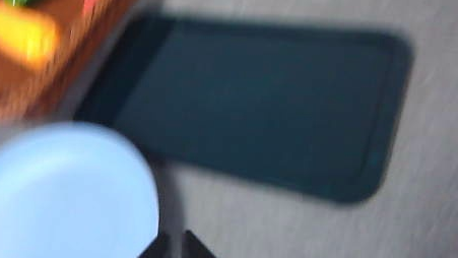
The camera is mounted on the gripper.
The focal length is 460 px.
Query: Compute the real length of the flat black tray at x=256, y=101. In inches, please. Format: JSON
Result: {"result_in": 10.6}
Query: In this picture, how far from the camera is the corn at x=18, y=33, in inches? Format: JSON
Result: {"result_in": 18.1}
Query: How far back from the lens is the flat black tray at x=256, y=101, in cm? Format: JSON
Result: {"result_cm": 38.0}
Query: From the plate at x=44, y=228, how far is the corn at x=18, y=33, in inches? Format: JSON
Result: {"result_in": 7.9}
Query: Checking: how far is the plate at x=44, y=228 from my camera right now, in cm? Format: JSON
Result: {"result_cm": 38.7}
